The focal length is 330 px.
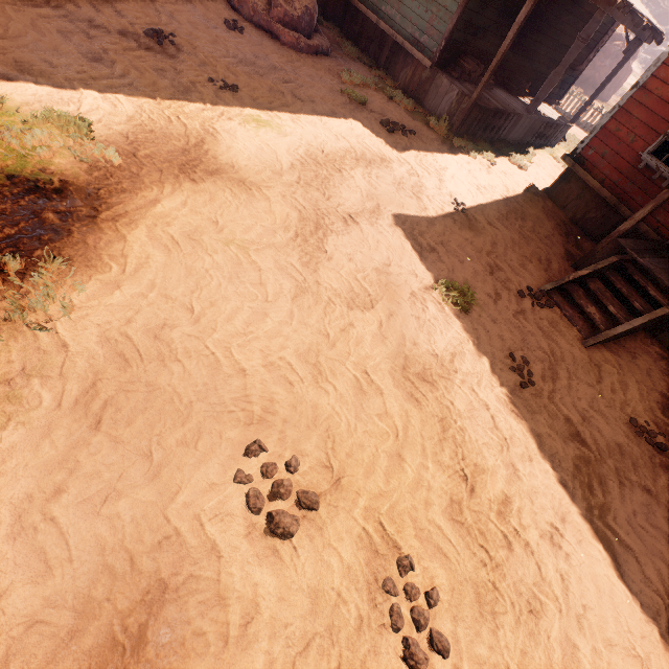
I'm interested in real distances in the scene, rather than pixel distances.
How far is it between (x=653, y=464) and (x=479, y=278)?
3.39 m

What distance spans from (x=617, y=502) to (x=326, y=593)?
359cm

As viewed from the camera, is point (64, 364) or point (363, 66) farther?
point (363, 66)

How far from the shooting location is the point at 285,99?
708 cm

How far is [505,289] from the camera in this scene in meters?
5.60

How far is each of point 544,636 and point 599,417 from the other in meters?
2.97

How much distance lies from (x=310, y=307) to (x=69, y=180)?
121 inches

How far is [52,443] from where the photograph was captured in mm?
2291

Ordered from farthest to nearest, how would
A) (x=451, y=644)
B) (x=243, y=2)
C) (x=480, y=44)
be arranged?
(x=480, y=44) > (x=243, y=2) > (x=451, y=644)

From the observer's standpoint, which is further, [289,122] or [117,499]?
[289,122]

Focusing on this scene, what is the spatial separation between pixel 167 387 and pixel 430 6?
1182 centimetres

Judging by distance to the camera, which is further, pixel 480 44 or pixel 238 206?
pixel 480 44

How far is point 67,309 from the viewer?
2.86 metres

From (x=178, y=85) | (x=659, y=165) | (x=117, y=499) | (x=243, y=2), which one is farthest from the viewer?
(x=243, y=2)

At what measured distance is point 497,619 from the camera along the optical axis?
8.81 feet

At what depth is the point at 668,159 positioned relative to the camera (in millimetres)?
9156

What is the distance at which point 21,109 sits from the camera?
4.16m

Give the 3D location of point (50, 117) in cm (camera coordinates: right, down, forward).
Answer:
(-348, -266, 410)

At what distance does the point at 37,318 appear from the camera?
2779 mm

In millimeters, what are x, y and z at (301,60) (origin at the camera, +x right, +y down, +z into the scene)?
(-875, -7293, 8891)

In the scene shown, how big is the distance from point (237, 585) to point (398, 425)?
185 centimetres

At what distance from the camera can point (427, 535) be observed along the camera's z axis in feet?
9.36

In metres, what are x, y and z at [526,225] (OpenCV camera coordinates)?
(4.31, -2.45, 7.51)
